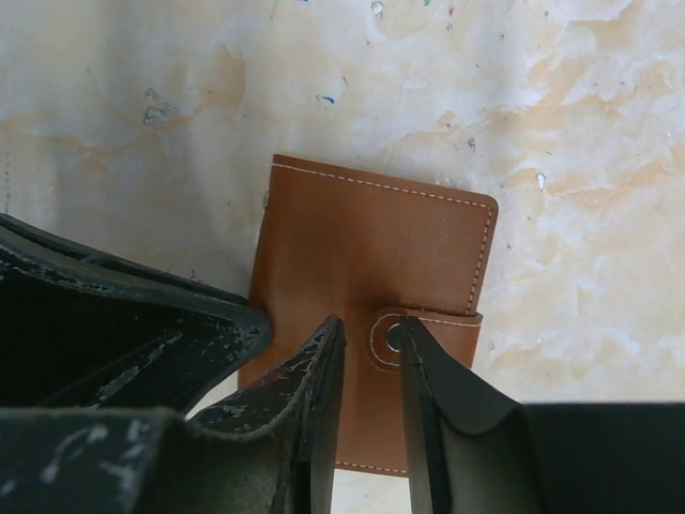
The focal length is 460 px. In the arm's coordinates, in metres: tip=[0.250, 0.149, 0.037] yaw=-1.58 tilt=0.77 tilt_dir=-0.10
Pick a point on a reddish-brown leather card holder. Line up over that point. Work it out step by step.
Reddish-brown leather card holder: at (377, 240)
Where the gripper would land: (369, 311)
Offset right in the picture ≈ 0.003 m
Offset up in the picture ≈ 0.026 m
Picture right, in the arm's axes = (cos(yaw), sin(yaw)) = (cos(-1.58), sin(-1.58)) = (-0.009, -1.000)
Picture up, in the arm's axes = (-sin(yaw), cos(yaw)) = (1.000, -0.009)
Move = offset right * picture right + offset up * picture up = 0.003 * (-0.009, -1.000) + 0.026 * (1.000, -0.009) = (0.026, -0.003) m
Goal = tip + move = (0.250, 0.149) + (0.026, -0.003) = (0.276, 0.146) m
Length of the move = sqrt(0.026^2 + (-0.003)^2) = 0.026 m
Lined up before the move (within 0.02 m)? 0.026 >= 0.02, so no
